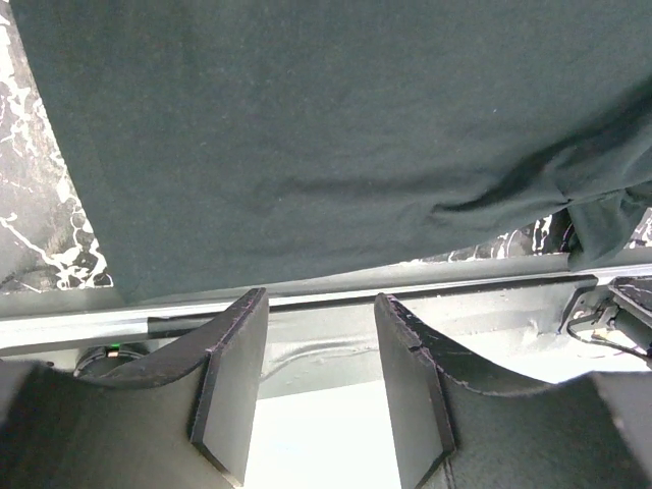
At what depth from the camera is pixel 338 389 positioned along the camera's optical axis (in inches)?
18.13

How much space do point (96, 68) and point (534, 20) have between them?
307 millimetres

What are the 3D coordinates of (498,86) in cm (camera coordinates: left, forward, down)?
(-13.6, 31.4, -12.9)

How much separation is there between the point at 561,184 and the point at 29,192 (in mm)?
409

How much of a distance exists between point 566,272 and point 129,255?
479 millimetres

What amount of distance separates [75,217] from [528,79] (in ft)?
1.193

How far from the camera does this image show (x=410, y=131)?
0.314m

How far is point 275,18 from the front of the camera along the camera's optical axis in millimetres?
249

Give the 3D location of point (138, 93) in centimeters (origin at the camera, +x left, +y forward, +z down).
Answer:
(12.1, 25.1, -9.9)

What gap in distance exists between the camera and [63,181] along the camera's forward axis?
26.9cm

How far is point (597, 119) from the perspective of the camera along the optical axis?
35.3 centimetres

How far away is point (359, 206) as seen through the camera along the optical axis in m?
0.335

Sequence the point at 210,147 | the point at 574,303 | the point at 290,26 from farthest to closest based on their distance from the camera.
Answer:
the point at 574,303 > the point at 210,147 > the point at 290,26

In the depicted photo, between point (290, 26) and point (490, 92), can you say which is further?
point (490, 92)

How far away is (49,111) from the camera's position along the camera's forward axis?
243 millimetres

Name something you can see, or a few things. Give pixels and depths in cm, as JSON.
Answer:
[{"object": "black cloth", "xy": [336, 132], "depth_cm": 29.9}]

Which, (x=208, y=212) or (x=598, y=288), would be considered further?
(x=598, y=288)

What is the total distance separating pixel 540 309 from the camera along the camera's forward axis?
48.4cm
